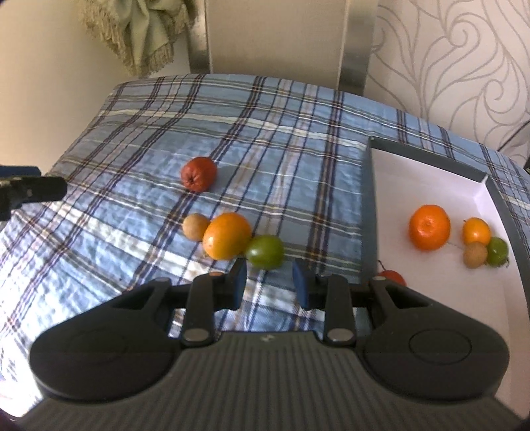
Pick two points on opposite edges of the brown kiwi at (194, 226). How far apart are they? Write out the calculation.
Actual size: about 2.2 cm
Opposite edges: (188, 239), (200, 214)
Apparent size = sqrt((200 - 188)^2 + (239 - 214)^2) = 28 px
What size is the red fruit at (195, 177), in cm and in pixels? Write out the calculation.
Actual size: about 3.6 cm
Opposite edges: (186, 187), (212, 161)
Apparent size = sqrt((212 - 186)^2 + (187 - 161)^2) = 37 px
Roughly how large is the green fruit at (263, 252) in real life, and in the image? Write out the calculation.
Actual size: about 2.7 cm
Opposite edges: (245, 252), (283, 252)
Apparent size = 283 - 245 = 38 px
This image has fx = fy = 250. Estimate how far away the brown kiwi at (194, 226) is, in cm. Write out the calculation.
Distance from the camera = focal length * actual size / apparent size = 250 * 2.2 / 28 = 19.6 cm
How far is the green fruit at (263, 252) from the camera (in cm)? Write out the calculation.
Distance from the camera = focal length * actual size / apparent size = 250 * 2.7 / 38 = 17.8 cm
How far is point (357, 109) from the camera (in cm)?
33.7
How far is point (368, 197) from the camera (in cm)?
19.6
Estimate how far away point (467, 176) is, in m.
0.224
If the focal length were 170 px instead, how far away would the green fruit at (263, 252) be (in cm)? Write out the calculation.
Distance from the camera = focal length * actual size / apparent size = 170 * 2.7 / 38 = 12.1 cm
